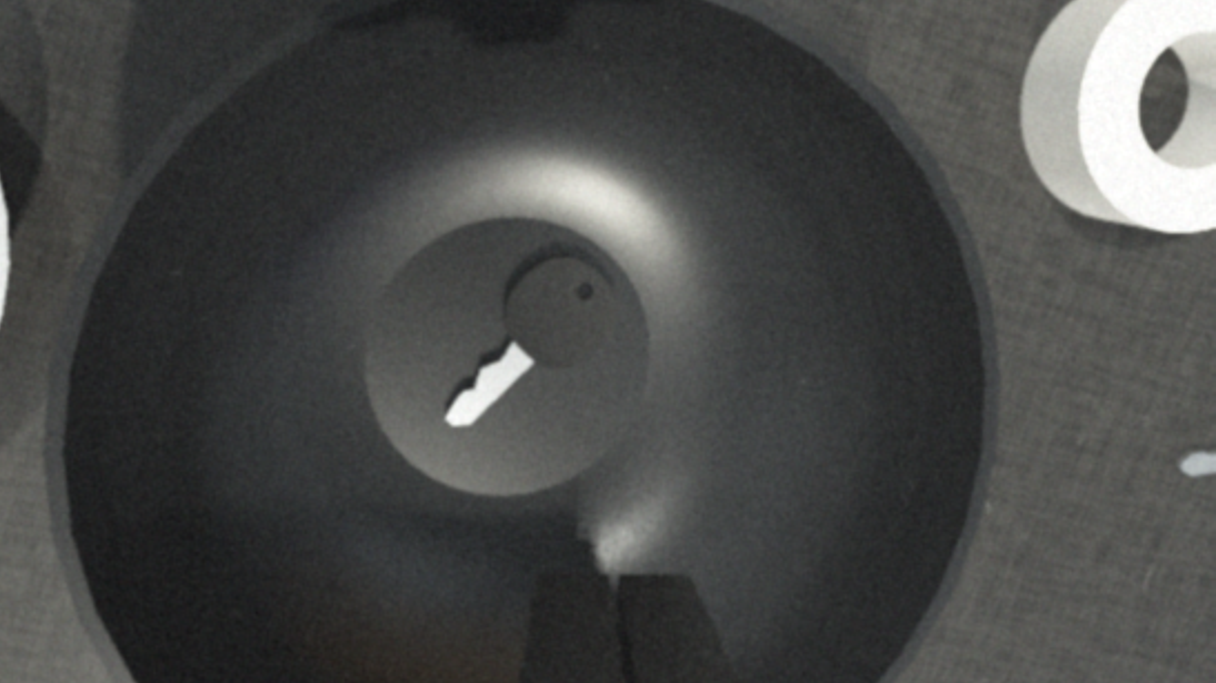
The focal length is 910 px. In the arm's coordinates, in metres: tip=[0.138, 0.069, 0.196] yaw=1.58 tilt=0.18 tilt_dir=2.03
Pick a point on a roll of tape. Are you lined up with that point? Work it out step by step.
Roll of tape: pixel (1101, 96)
Going straight down, the gripper lands at: (488, 346)
Offset right in the picture ≈ 0.138 m
Offset up in the picture ≈ 0.057 m
Picture right, in the arm's axes = (cos(yaw), sin(yaw)) = (cos(1.58), sin(1.58)) = (-0.009, 1.000)
Picture up, in the arm's axes = (-sin(yaw), cos(yaw)) = (-1.000, -0.009)
Move = offset right × picture right + offset up × picture up = 0.138 × (-0.009, 1.000) + 0.057 × (-1.000, -0.009) = (-0.058, 0.137) m
Goal = tip + move = (0.138, 0.069) + (-0.058, 0.137) = (0.080, 0.206) m
Length of the move = √((-0.058)² + 0.137²) = 0.149 m
Lined up (within 0.02 m)? 0.149 ≥ 0.02, so no
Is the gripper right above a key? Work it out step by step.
Key: pixel (543, 328)
Going straight down, the gripper lands at: (488, 346)
Offset right in the picture ≈ 0.012 m
Offset up in the picture ≈ 0.005 m
Picture right, in the arm's axes = (cos(yaw), sin(yaw)) = (cos(1.58), sin(1.58)) = (-0.009, 1.000)
Picture up, in the arm's axes = (-sin(yaw), cos(yaw)) = (-1.000, -0.009)
Move = offset right × picture right + offset up × picture up = 0.012 × (-0.009, 1.000) + 0.005 × (-1.000, -0.009) = (-0.005, 0.012) m
Goal = tip + move = (0.138, 0.069) + (-0.005, 0.012) = (0.133, 0.081) m
Length of the move = √((-0.005)² + 0.012²) = 0.013 m
Lined up (within 0.02 m)? 0.013 < 0.02, so yes
